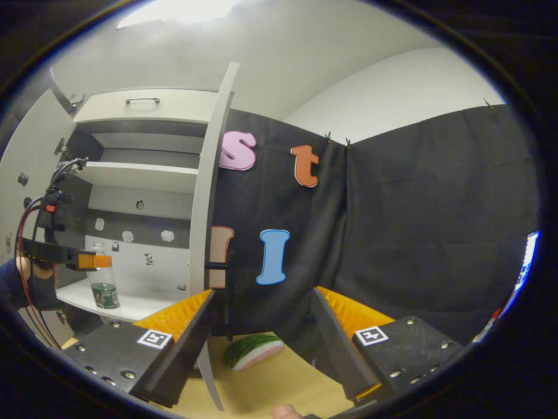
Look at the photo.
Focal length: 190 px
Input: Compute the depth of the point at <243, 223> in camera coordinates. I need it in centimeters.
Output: Maybe 82.4 centimeters.
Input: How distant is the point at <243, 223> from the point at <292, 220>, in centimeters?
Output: About 25.4 centimeters.
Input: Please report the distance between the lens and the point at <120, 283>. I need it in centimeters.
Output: Around 48.9 centimeters.
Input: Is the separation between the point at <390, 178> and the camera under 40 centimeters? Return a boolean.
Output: False
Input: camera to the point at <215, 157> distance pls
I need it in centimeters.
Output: 19.9 centimeters.
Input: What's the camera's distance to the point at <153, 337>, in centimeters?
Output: It's 5.5 centimeters away.
